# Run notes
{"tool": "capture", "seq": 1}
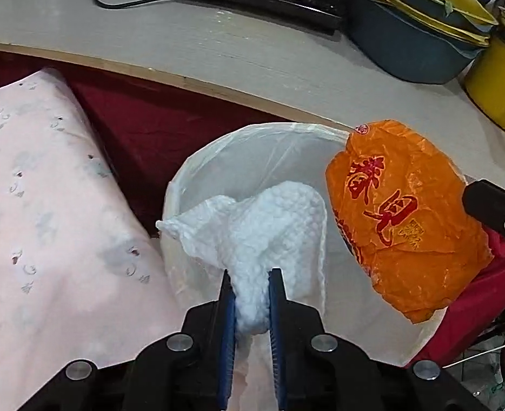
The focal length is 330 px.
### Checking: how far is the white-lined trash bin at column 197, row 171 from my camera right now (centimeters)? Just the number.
28.5

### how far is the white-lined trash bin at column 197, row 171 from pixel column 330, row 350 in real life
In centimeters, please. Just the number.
22.9

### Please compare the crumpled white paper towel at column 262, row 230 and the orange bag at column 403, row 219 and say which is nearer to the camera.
crumpled white paper towel

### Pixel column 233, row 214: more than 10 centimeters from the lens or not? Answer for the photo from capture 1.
Yep.

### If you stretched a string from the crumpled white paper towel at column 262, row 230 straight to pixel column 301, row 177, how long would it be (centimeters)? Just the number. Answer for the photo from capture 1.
25.5

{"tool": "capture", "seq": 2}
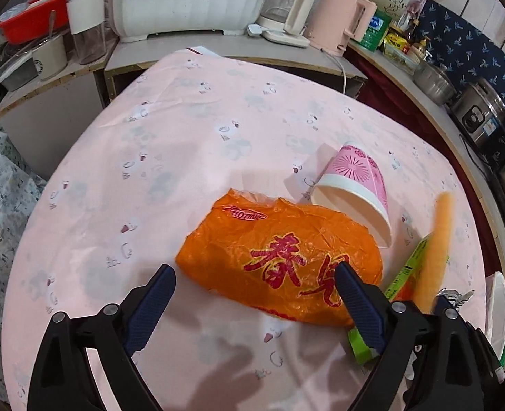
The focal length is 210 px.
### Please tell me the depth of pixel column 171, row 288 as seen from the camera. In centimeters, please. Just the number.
10.2

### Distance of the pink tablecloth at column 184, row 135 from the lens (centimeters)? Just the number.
19.6

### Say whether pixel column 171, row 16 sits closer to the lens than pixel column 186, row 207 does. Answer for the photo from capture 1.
Nope.

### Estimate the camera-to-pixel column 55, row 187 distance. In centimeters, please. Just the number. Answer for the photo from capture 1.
26.1

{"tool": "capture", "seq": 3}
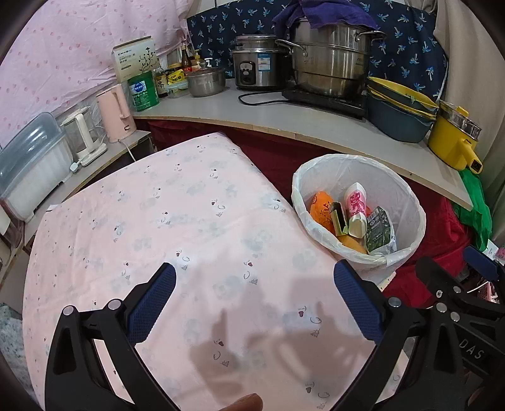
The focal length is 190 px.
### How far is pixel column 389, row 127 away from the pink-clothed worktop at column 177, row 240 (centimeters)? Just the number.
56.7

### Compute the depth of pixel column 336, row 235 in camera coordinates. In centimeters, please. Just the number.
27.4

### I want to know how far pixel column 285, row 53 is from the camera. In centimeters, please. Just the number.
60.9

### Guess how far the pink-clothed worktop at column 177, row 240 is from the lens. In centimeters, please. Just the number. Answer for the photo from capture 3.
27.2

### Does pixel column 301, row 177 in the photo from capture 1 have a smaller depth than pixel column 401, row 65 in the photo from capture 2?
Yep.

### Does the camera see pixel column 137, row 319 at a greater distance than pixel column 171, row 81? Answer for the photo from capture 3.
Nope.

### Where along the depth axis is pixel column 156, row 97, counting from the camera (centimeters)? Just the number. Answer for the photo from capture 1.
48.7

